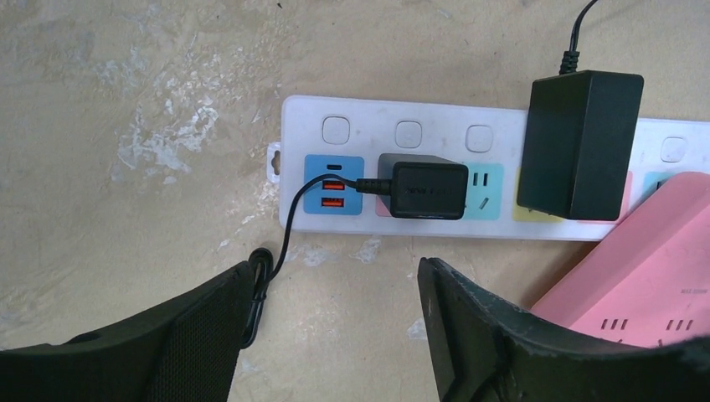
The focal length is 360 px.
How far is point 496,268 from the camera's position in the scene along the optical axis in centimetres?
25.5

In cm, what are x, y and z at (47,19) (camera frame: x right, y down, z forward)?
(-18.6, -11.0, 21.2)

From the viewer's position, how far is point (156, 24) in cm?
21.7

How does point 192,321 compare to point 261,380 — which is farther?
point 261,380

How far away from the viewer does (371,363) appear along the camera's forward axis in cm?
25.8

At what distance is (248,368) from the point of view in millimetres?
251

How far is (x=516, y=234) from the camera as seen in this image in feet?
0.72

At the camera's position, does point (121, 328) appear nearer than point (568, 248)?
Yes

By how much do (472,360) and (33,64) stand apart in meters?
0.29

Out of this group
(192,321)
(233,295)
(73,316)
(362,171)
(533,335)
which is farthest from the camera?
(73,316)

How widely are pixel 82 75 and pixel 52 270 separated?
0.415ft

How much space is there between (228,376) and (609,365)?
0.11 meters

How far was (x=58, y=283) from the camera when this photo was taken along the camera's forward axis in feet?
0.76

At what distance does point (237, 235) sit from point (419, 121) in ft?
0.45

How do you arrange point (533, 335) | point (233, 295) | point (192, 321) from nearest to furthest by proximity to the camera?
point (533, 335), point (192, 321), point (233, 295)

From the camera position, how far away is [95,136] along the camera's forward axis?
22.3 cm

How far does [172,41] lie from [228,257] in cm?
14.0

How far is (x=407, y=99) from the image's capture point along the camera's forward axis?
235 millimetres

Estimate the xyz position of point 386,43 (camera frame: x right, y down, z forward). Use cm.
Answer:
(1.6, -10.2, 22.9)

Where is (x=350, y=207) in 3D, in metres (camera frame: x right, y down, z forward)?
(-0.006, 0.002, 0.210)

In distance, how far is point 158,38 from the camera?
0.715 feet

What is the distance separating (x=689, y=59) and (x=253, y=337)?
35.2 cm
